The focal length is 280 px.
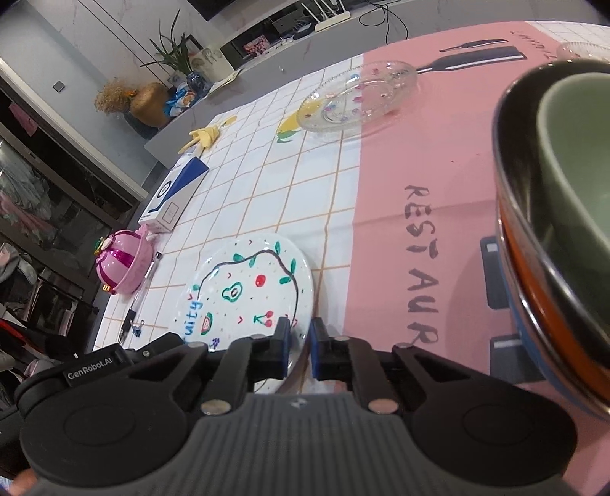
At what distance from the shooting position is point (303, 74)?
49.36 inches

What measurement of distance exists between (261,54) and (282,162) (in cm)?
149.3

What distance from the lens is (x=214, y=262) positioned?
24.5 centimetres

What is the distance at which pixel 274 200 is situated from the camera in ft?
0.864

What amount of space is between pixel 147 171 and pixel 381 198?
2412mm

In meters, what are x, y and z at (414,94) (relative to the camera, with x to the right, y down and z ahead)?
(0.115, -0.164, 0.239)

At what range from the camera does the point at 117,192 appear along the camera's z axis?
2005mm

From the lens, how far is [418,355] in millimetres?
81

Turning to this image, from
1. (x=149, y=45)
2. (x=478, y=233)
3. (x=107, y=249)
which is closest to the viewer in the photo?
(x=478, y=233)

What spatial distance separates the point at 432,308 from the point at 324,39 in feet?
4.576

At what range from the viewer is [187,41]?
130.2 cm

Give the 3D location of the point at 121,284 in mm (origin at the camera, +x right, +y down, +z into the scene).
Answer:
(-231, 34, 315)

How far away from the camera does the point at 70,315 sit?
1386mm

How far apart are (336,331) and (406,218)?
0.275 ft

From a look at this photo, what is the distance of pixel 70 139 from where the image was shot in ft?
4.880

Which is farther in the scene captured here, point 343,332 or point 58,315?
point 58,315

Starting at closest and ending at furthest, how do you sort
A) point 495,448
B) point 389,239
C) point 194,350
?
point 495,448 → point 194,350 → point 389,239

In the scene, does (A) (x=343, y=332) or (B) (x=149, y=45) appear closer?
(A) (x=343, y=332)

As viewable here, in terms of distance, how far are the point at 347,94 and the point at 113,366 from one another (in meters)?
0.356

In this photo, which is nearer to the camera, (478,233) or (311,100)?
(478,233)

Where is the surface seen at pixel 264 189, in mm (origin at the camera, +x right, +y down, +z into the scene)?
(-37, -69, 285)

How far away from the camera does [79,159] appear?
1.660 meters

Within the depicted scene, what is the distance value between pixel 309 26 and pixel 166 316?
58.72 inches
